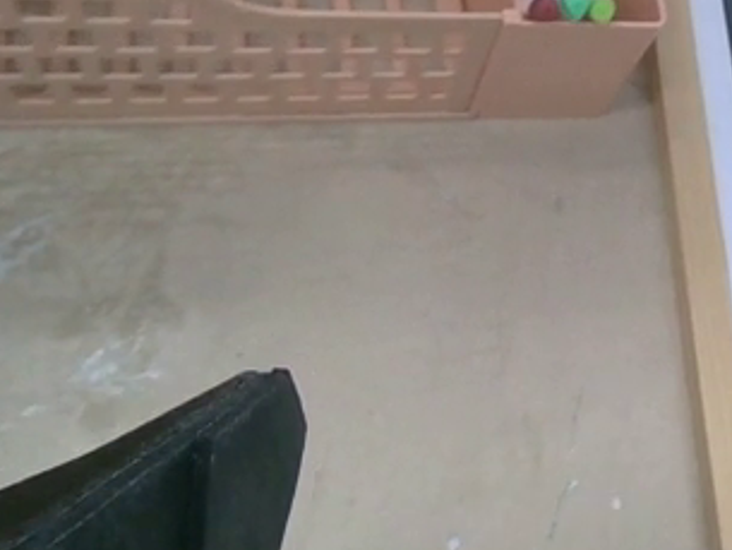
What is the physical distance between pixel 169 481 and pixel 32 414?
333 mm

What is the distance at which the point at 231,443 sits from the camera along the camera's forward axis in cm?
13.0

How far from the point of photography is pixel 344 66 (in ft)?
1.413

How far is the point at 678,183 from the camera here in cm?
48.0

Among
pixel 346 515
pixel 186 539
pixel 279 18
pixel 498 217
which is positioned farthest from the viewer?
pixel 498 217

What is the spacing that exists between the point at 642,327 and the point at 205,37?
22.2cm

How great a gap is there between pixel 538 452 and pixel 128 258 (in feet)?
0.610

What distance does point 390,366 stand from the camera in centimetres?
44.5

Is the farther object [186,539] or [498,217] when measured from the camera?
[498,217]

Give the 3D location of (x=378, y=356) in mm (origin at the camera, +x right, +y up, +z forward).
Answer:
(7, -34, 446)

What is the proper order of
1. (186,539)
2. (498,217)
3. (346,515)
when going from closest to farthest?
(186,539)
(346,515)
(498,217)

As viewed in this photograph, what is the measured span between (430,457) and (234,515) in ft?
1.016

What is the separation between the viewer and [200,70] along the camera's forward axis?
16.85 inches

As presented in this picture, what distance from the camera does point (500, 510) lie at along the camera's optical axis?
0.430m

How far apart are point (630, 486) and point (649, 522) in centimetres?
1.7

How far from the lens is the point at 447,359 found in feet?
1.468

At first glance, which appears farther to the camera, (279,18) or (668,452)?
(668,452)

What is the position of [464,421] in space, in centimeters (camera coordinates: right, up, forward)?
(4.2, -6.1, 44.0)

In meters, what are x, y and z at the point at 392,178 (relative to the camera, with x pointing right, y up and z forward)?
(0.013, 0.043, 0.471)

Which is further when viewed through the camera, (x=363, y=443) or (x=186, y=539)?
(x=363, y=443)

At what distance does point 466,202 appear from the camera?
47.0 centimetres

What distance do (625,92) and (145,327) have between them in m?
0.244

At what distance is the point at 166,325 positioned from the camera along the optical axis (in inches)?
17.46
